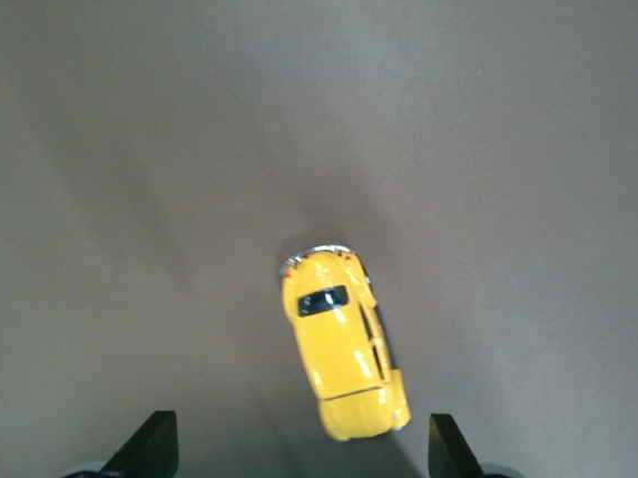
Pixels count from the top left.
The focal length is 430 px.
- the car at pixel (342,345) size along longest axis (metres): 0.101
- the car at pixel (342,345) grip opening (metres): 0.043
